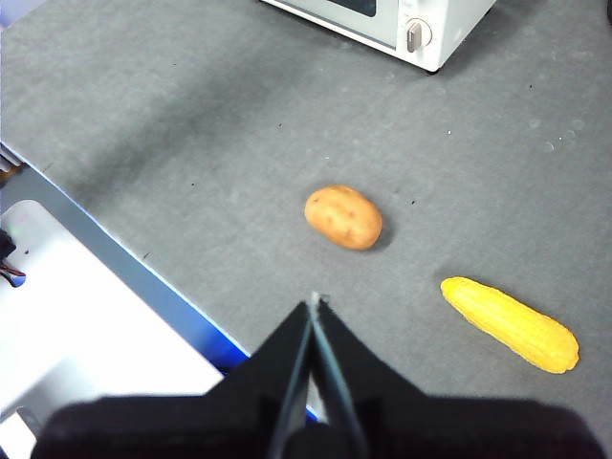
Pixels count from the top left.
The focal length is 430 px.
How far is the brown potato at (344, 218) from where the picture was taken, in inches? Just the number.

18

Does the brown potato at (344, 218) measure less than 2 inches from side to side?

No

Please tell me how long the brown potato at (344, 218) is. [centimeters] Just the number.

9

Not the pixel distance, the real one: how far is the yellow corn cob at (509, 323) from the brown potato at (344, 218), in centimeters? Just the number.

19

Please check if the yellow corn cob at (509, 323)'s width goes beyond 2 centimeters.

Yes

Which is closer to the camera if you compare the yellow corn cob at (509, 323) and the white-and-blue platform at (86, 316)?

yellow corn cob

